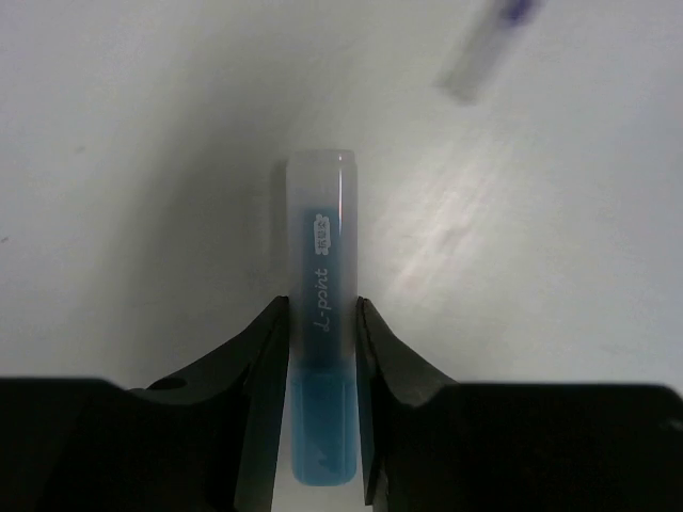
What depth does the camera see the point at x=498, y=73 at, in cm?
It's about 15.8 centimeters away.
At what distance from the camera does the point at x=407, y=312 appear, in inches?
Roughly 6.8 inches.
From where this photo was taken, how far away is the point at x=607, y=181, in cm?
Close to 16.5 centimeters.
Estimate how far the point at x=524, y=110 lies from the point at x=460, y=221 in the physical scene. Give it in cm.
4.9 centimeters or so.
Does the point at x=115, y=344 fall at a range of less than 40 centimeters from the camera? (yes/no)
Yes
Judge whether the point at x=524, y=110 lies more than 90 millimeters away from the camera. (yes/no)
Yes
